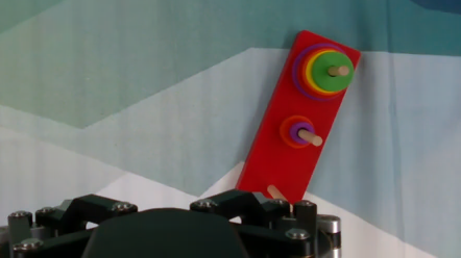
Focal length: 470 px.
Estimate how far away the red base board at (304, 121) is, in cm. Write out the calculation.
True span ≈ 6.1 cm
Endpoints: (267, 107), (329, 132)
Span in pixels = √((329 - 267)² + (132 - 107)²) = 67 px
Distance from the camera = focal length · true span / span in pixels = 470 · 6.1 / 67 = 42.8 cm
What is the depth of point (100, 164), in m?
0.446
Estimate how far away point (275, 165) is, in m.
0.436
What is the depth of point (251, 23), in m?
0.445
